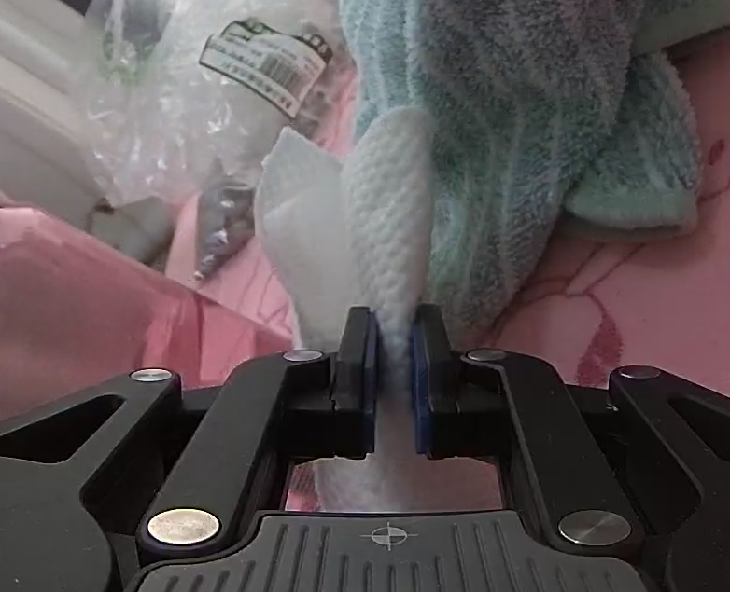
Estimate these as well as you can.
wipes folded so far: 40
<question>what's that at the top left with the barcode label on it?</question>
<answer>a clear plastic bag</answer>
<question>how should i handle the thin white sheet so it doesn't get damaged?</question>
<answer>grip gently, don't tug</answer>
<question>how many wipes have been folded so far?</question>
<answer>40 wipes have been folded so far.</answer>
<question>How far off is the bumpy white paper towel at [373, 224] from the surface at [652, 276]?</question>
<answer>2.9 in</answer>
<question>Please identify which of the bumpy white paper towel at [373, 224] and the spot at [196, 47] is nearest the camera.</question>
<answer>the bumpy white paper towel</answer>
<question>Distance of the spot at [196, 47] relative to the surface at [434, 417]?</question>
<answer>11.1 in</answer>
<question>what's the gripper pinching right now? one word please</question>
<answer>tissue</answer>
